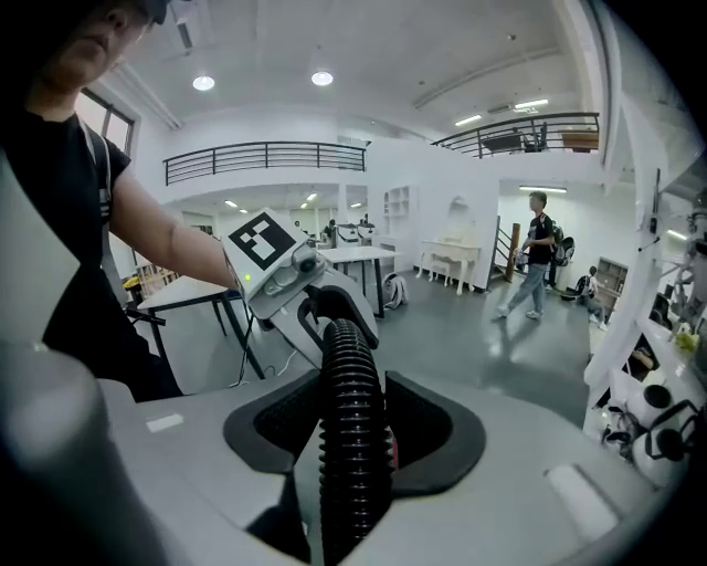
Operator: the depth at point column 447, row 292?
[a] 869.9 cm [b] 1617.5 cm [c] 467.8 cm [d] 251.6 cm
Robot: [d]
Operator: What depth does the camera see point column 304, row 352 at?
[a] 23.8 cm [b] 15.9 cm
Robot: [b]
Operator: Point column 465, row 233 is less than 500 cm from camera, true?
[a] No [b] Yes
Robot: [b]
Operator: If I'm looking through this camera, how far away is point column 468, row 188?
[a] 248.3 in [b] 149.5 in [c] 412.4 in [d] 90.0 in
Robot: [d]
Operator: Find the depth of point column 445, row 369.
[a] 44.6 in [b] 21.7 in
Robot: [a]
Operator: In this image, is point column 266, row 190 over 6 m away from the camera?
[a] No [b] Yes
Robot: [a]
